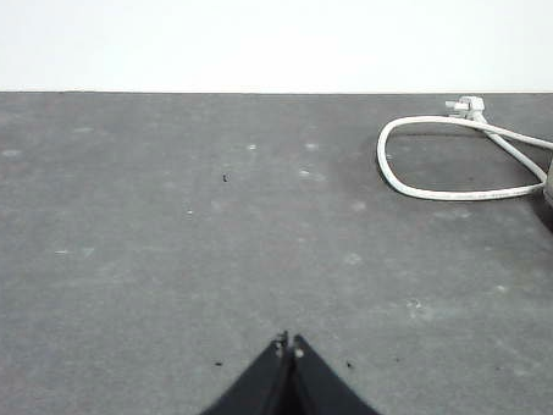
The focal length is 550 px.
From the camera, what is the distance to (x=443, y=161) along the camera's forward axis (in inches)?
22.20

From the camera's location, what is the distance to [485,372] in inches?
11.77

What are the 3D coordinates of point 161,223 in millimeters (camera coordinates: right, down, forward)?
(-90, 13, 438)

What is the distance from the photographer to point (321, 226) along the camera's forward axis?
44.0cm

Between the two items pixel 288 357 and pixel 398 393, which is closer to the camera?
pixel 288 357

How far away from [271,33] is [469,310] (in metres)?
0.500

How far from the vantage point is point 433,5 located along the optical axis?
73.7cm

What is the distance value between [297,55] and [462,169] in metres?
0.302

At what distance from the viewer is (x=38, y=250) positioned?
39.9 cm

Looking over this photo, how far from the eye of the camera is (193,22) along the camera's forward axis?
718mm

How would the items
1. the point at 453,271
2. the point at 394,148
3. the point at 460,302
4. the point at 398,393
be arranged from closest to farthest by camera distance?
the point at 398,393 → the point at 460,302 → the point at 453,271 → the point at 394,148

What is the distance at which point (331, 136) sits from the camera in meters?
0.624

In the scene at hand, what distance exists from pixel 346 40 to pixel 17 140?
0.422m

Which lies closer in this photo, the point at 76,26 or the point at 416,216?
the point at 416,216

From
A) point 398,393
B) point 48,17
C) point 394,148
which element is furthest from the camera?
point 48,17

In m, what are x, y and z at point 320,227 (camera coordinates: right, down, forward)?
(0.035, 0.016, 0.438)

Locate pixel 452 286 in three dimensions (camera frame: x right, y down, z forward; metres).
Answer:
(0.119, 0.053, 0.371)

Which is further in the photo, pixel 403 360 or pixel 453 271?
pixel 453 271

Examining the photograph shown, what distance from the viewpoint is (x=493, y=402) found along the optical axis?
0.919 ft

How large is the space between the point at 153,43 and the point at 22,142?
22.7cm

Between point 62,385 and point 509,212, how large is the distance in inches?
14.46

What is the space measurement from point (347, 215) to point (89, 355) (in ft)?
0.772

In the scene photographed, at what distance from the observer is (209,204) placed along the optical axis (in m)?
0.467
